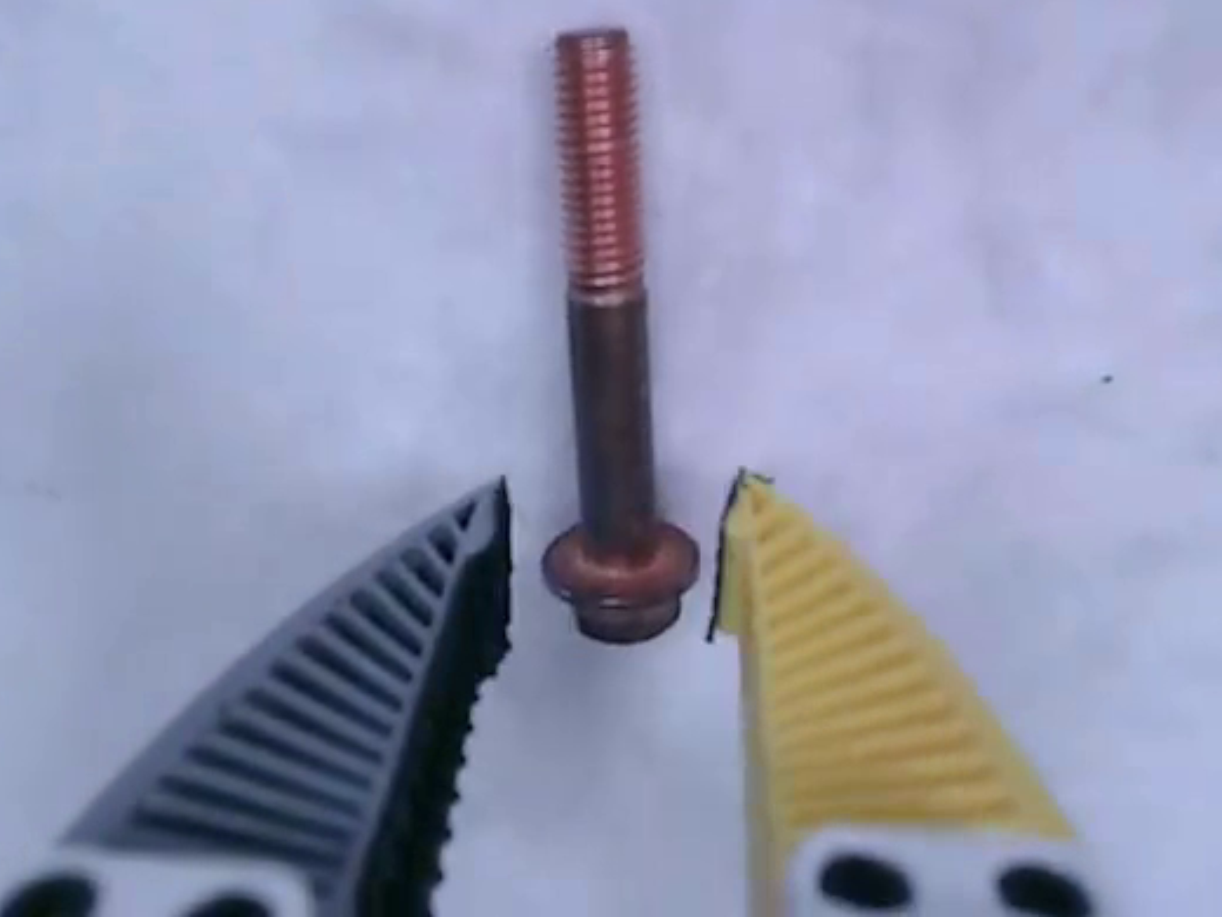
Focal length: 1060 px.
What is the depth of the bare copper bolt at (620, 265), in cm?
13.5
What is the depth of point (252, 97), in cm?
12.7
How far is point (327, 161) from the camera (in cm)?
12.9
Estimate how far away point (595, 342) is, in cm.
12.8
